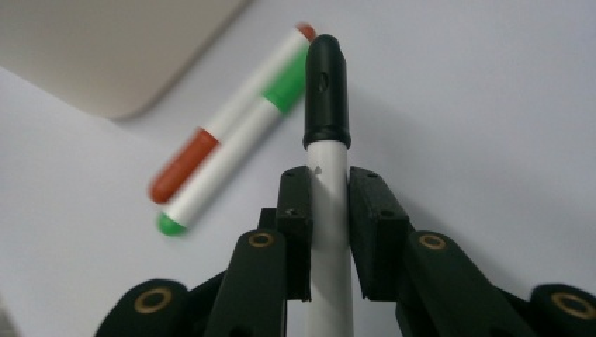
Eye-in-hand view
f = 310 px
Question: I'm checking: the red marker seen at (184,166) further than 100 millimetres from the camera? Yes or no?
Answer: yes

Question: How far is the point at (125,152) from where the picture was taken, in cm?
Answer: Its depth is about 18.9 centimetres.

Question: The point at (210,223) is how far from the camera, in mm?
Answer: Roughly 161 millimetres.

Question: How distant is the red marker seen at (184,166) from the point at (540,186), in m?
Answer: 0.171 metres or so.

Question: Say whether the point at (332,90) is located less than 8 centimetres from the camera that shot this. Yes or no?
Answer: no

